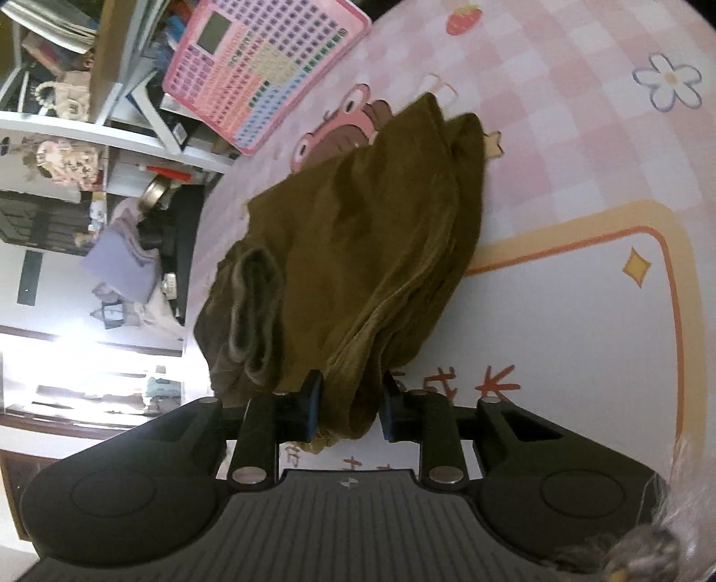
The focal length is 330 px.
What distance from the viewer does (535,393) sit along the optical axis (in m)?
0.135

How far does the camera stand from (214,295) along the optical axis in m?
0.357

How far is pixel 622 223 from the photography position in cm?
10.9

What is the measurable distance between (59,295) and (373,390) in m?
3.037

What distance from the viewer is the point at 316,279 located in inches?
10.57

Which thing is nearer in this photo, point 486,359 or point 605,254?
point 605,254

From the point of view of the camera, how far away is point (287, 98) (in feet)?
1.322

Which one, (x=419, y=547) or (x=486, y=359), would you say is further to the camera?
(x=486, y=359)

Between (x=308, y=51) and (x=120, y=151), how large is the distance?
2.829 feet

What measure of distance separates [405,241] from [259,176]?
1.152 ft

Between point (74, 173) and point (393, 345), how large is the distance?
2.780 feet

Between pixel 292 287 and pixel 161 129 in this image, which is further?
pixel 161 129

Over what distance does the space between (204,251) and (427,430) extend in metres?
0.693

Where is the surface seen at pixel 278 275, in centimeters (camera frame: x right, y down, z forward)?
(-6.5, -2.3, 31.4)

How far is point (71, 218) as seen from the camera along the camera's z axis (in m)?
1.460

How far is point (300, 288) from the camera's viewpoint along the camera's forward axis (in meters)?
0.286

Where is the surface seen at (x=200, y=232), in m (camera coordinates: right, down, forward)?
(-0.356, -0.161, 0.751)

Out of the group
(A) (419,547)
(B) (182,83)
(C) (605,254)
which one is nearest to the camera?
(A) (419,547)

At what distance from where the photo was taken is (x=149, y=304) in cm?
82.2

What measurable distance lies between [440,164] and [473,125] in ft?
0.125

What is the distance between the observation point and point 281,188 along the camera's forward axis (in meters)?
0.325

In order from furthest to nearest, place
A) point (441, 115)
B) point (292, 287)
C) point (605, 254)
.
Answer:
point (292, 287), point (441, 115), point (605, 254)

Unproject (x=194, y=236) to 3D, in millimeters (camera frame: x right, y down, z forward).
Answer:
(-384, -157, 777)
